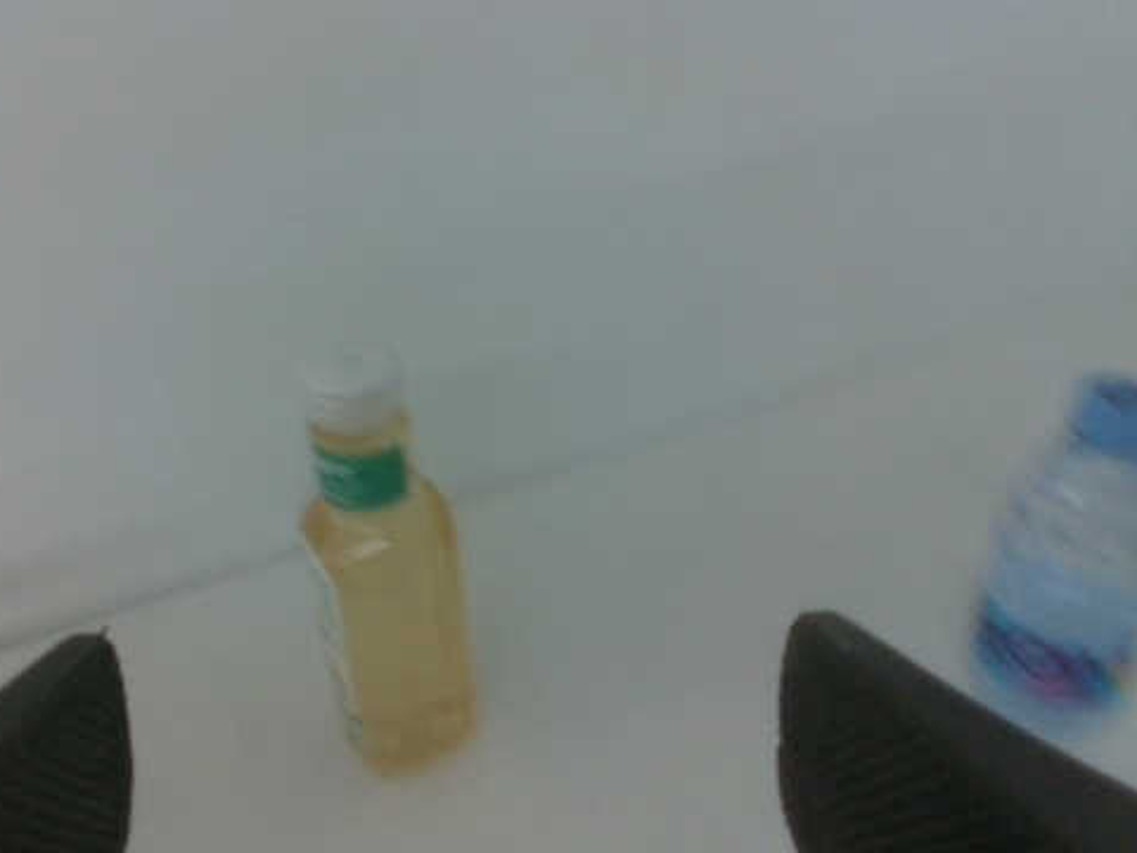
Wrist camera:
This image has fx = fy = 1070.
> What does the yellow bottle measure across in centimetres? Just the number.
6
